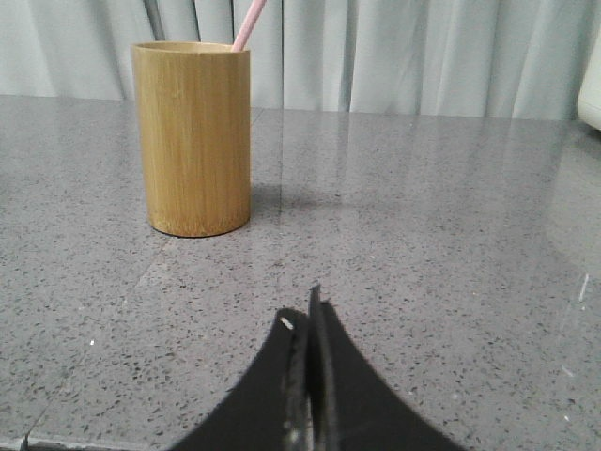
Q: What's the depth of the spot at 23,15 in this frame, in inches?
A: It's about 28.6 in away.
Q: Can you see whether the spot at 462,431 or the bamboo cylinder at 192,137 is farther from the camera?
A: I think the bamboo cylinder at 192,137.
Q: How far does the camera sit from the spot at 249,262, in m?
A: About 0.313 m from the camera.
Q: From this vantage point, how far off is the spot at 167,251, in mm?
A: Somewhere near 323 mm.
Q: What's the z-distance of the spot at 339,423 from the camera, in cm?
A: It's roughly 6.7 cm from the lens.
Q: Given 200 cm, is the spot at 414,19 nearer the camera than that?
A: Yes
